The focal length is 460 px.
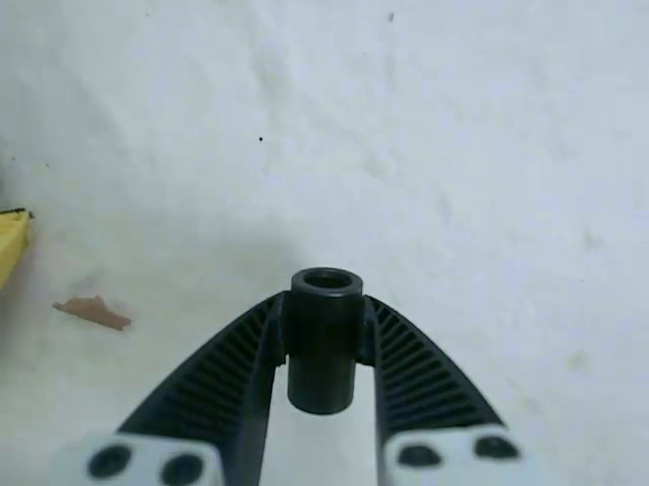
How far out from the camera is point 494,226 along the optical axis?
0.163 m

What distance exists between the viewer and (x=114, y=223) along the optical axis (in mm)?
153

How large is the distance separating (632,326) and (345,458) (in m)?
0.122

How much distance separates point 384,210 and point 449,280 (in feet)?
0.118

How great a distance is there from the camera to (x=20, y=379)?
0.162 m

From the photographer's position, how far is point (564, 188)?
162 millimetres

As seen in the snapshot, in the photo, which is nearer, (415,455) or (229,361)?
(415,455)

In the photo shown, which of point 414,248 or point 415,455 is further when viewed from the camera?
point 414,248

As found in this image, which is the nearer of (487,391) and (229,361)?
(229,361)

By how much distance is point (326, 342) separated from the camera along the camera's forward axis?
12.1 centimetres

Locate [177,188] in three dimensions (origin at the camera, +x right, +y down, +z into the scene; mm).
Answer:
(-52, -18, 152)

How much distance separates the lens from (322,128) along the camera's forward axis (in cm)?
15.2

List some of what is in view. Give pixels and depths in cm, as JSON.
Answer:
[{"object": "small brown scrap", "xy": [91, 313], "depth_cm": 15.8}, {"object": "black sleeve", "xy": [325, 344], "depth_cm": 12.1}]

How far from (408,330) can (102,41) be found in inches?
4.97

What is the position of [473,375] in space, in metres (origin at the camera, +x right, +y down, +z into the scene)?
(0.053, 0.051, 0.175)

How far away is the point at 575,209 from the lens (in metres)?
0.164

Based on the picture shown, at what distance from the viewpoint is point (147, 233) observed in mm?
155
